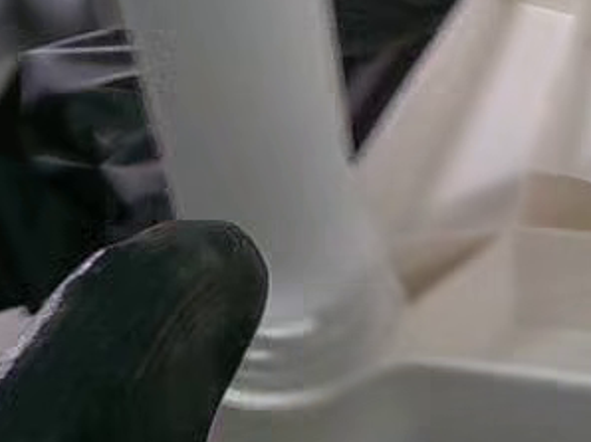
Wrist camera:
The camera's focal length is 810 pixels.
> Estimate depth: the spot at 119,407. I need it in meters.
0.067 m
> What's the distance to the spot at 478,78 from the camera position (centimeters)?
33.7 cm
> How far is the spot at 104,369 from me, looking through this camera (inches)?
2.7 in
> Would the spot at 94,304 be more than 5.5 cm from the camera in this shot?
yes
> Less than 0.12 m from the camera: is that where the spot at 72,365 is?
yes
